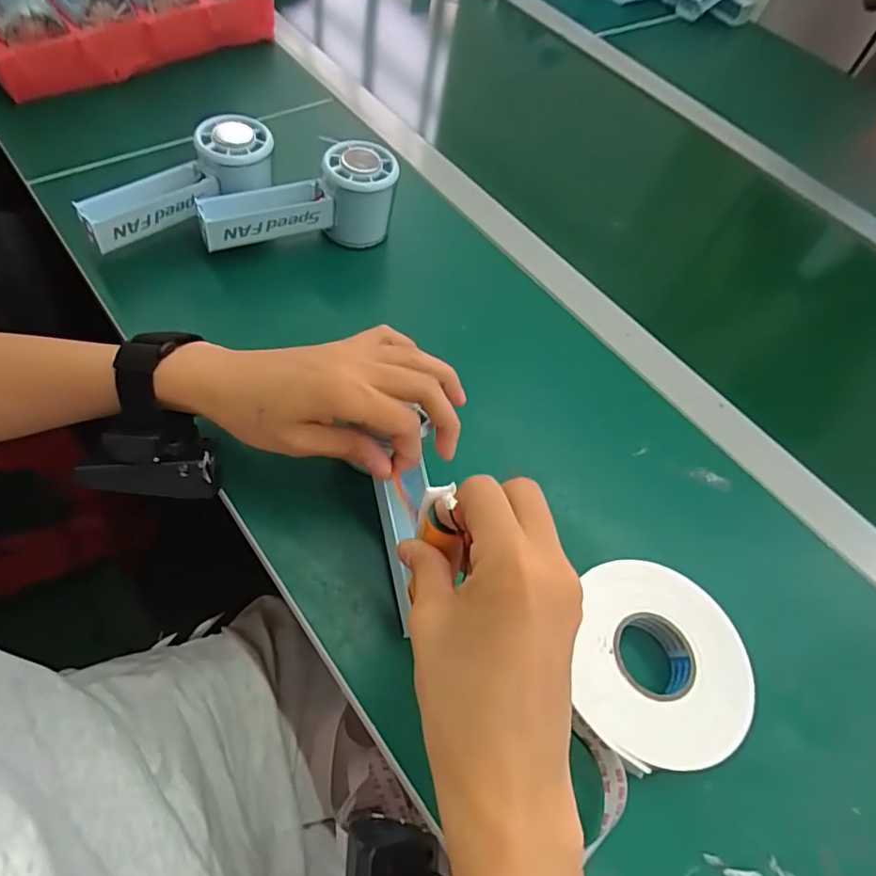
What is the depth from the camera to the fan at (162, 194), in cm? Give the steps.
Opposite edges: (78, 219), (272, 135)
True size across the view: about 15.6 cm
Apparent size = sqrt((272 - 78)^2 + (219 - 135)^2) = 211 px
Focal length: about 550 px
Distance from the camera = focal length * true size / apparent size = 550 * 15.6 / 211 = 40.7 cm
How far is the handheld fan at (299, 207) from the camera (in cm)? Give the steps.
Opposite edges: (195, 200), (394, 195)
True size across the view: about 15.2 cm
Apparent size = sqrt((394 - 195)^2 + (200 - 195)^2) = 199 px
Distance from the camera = focal length * true size / apparent size = 550 * 15.2 / 199 = 42.0 cm
